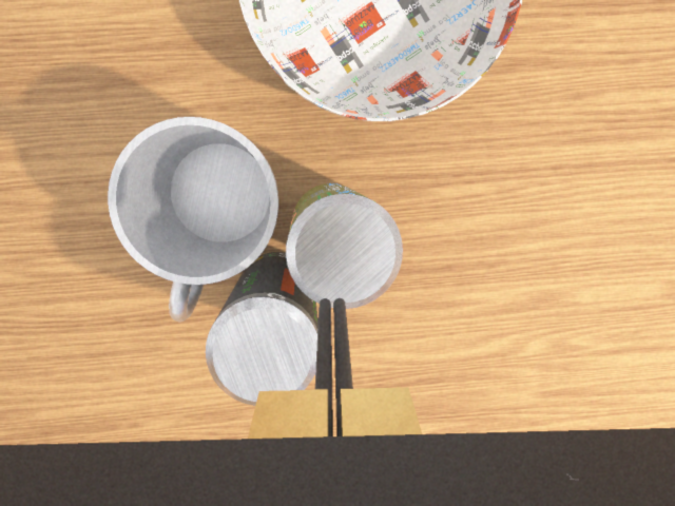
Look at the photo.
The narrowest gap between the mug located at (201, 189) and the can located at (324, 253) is 8 millimetres.
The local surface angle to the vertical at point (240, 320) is 89°.
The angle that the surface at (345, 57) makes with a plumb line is 90°.
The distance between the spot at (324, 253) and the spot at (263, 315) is 39 millimetres.
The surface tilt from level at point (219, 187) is 0°.
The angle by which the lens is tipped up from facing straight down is 10°.
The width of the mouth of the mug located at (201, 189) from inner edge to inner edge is 77 millimetres.
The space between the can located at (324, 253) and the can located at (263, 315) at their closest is 7 millimetres.
